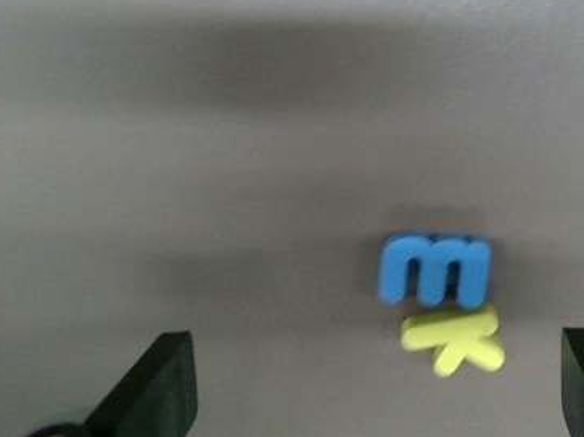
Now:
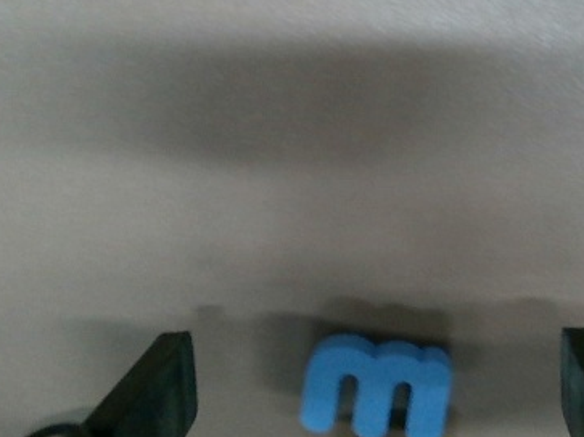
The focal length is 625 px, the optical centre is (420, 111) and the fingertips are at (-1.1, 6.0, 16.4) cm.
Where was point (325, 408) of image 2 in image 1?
[398, 283]
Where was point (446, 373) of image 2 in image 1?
[486, 252]
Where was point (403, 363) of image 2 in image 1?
[453, 247]
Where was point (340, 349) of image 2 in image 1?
[406, 239]
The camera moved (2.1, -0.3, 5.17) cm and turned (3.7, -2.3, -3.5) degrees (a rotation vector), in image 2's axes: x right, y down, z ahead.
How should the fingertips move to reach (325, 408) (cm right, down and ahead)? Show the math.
Same point in image 1: (398, 283)
Lens distortion: small
With the camera's turn undone = (398, 283) rotated by (-3.7, 2.3, 3.5) degrees = (411, 326)
Shift in x = 411 − 325 = 86 px
Pixels from centre = 411 − 420 = -9 px
Depth = (focal length × move right − pixels from centre × move ahead) / shift = (625 × 2.1 − (-9) × 5.17) / 86 = (1312.5 − (-46.53)) / 86 = 1359.03 / 86 = 15.8 cm
Right of the camera = (x − centre x) × depth / focal length = (325 − 420) × 15.8 / 625 = -2.4 cm
Down from the camera = (y − centre y) × depth / focal length = (408 − 111) × 15.8 / 625 = 7.5 cm
From the fingertips = (right, down, depth) − fingertips = (-2.4, 7.5, 15.8) − (-1.1, 6.0, 16.4) = (-1.3, 1.5, -0.6) cm
Between the fingers? maybe
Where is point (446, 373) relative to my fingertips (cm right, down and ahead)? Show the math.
Same point in image 1: (486, 252)
Lens distortion: small
With the camera's turn undone = (486, 252) rotated by (-3.7, 2.3, 3.5) degrees = (503, 301)
Shift in y = 301 − 373 = -72 px
Pixels from centre = 301 − 111 = 190 px
Depth = (focal length × move down − pixels from centre × move ahead) / shift = (625 × (-0.3) − 190 × 5.17) / (-72) = (-187.5 − 982.3) / (-72) = -1169.8 / (-72) = 16.2 cm
Right of the camera = (x − centre x) × depth / focal length = (446 − 420) × 16.2 / 625 = 0.7 cm
Down from the camera = (y − centre y) × depth / focal length = (373 − 111) × 16.2 / 625 = 6.8 cm
From the fingertips = (right, down, depth) − fingertips = (0.7, 6.8, 16.2) − (-1.1, 6.0, 16.4) = (1.8, 0.8, -0.2) cm
Between the fingers? yes
